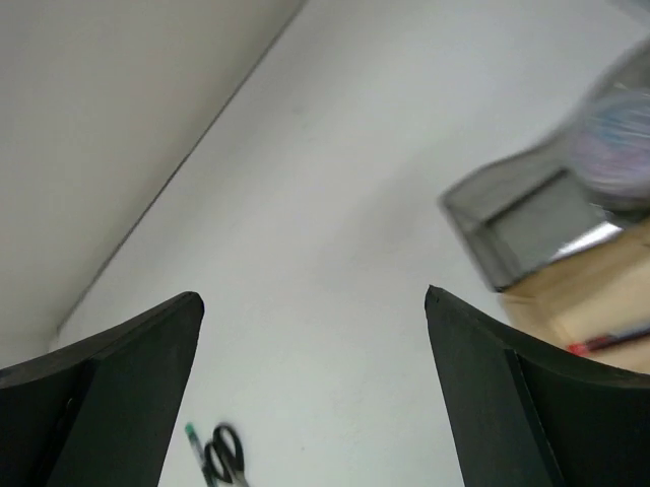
how far forward along the tool axis is the black-handled scissors relative to the finger tips
Tell me briefly.
Answer:
Still 1.8 centimeters.
Could you tell me how far to the left or right the black-handled scissors is from the fingers? Tell me briefly.
Answer:
About 11.1 centimeters left.
